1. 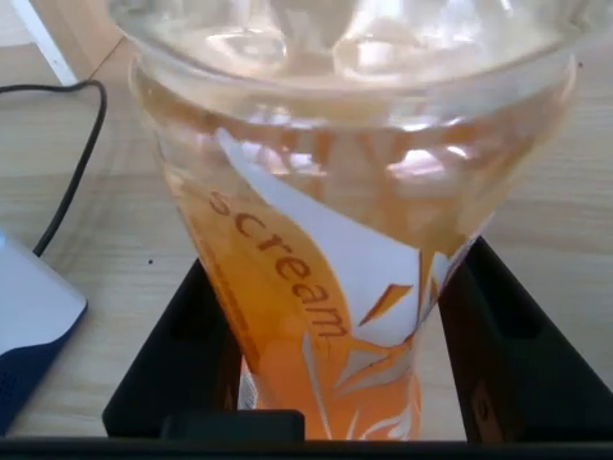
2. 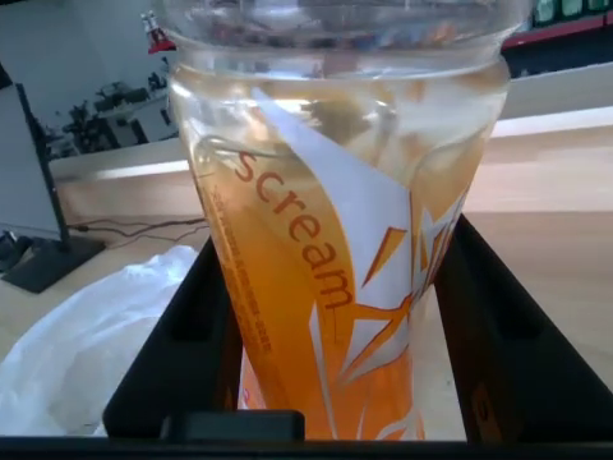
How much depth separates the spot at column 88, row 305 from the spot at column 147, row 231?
Around 34.3 centimeters.
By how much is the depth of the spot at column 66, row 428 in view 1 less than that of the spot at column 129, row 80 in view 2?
376.8 centimeters.
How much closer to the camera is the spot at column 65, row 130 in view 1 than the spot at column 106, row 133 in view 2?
344.7 centimeters.
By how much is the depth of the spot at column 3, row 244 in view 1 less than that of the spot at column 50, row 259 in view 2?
78.0 centimeters.
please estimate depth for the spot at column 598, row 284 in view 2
Around 38.7 centimeters.
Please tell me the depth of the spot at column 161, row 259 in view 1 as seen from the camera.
Around 23.9 centimeters.
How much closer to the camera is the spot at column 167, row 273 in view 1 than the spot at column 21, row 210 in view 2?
62.6 centimeters.
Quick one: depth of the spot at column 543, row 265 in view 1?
Around 20.7 centimeters.
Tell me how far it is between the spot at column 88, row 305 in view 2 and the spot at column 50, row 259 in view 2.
Around 49.0 centimeters.
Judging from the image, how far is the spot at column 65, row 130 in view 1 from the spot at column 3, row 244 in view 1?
Around 18.4 centimeters.
